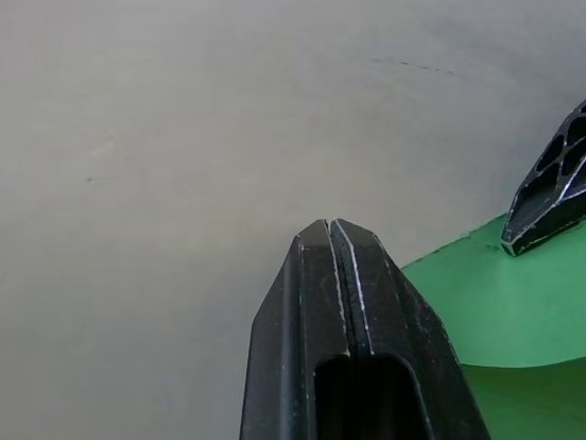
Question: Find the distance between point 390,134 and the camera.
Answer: 0.134 meters

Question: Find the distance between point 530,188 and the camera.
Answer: 0.111 meters

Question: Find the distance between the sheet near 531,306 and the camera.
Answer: 0.095 meters

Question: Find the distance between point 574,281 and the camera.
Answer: 0.093 meters

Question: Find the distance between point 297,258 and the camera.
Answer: 0.073 meters

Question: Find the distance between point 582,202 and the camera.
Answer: 0.097 meters

